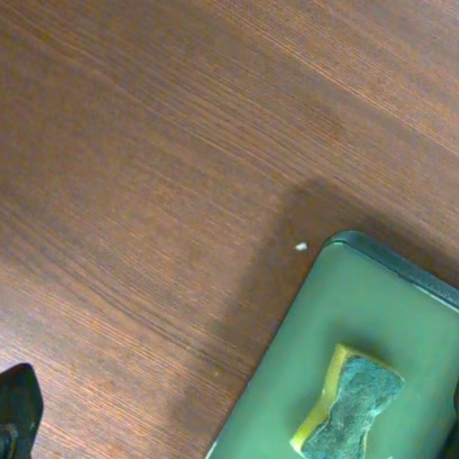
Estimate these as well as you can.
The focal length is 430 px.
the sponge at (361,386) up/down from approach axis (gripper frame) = 18.6 centimetres down
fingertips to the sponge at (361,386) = 27.4 centimetres
